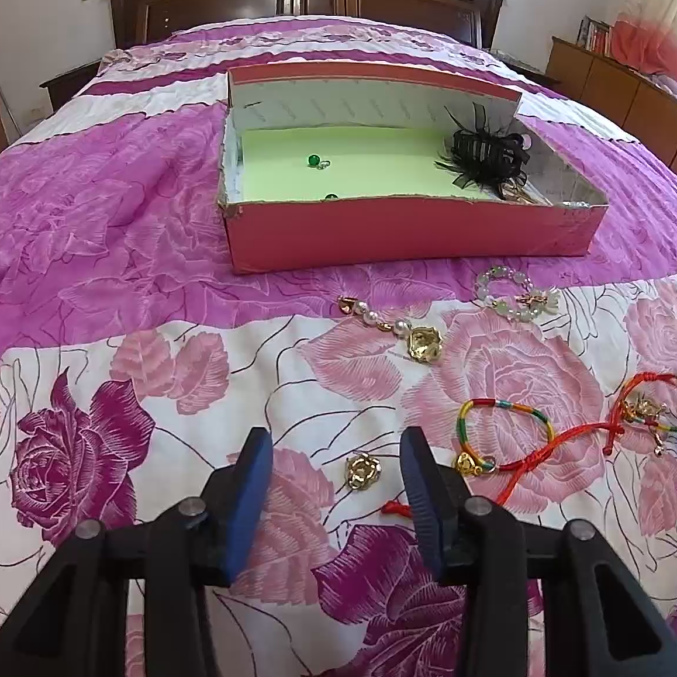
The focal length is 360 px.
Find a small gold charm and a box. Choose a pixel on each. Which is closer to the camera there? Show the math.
Small gold charm: at (362, 469), depth ~ 13.8 cm
Box: at (382, 200), depth ~ 16.4 cm
Depths: 13.8 < 16.4
Closer: small gold charm
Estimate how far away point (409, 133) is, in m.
0.286
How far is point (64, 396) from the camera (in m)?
0.139
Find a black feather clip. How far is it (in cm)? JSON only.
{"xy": [486, 158], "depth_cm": 26.4}
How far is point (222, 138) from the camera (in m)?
0.198
